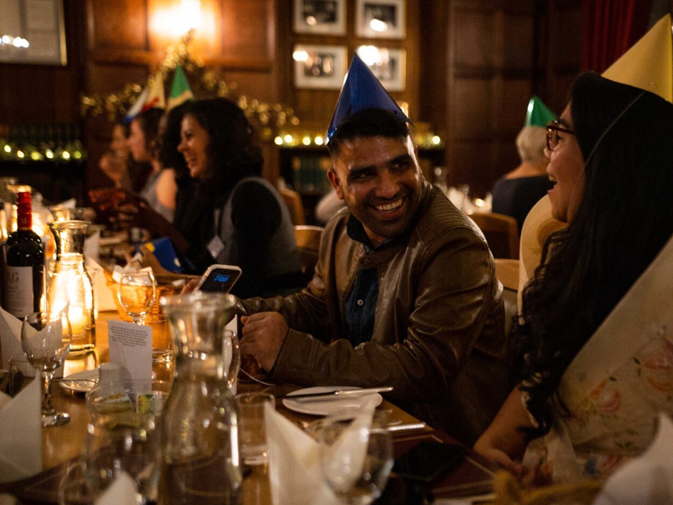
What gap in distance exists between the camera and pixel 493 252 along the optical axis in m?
3.62

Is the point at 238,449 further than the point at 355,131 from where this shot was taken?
No

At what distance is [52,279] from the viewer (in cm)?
182

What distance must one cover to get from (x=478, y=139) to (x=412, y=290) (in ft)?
21.2

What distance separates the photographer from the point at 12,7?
668cm

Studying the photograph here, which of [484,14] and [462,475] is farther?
[484,14]

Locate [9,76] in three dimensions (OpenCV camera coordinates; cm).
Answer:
(-287, -156, 676)

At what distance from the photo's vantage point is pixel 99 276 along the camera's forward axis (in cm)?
232

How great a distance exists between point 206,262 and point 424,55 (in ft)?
18.2

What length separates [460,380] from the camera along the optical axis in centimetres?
174

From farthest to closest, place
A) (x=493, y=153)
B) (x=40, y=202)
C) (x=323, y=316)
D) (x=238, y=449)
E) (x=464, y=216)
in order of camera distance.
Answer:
(x=493, y=153), (x=40, y=202), (x=323, y=316), (x=464, y=216), (x=238, y=449)

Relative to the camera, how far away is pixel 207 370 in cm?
90

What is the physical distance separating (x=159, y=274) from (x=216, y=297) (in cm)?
135

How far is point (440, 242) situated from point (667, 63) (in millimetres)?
1146

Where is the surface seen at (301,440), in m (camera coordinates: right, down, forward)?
(-0.04, 0.23, 0.91)

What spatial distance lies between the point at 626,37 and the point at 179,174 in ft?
15.3

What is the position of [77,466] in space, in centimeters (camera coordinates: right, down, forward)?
(-36, 30, 109)

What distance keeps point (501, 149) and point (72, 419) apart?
7167 millimetres

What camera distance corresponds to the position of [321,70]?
25.4 ft

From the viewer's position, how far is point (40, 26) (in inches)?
267

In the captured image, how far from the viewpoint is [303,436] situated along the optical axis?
92 cm

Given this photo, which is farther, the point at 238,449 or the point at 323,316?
the point at 323,316

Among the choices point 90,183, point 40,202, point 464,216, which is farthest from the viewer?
point 90,183
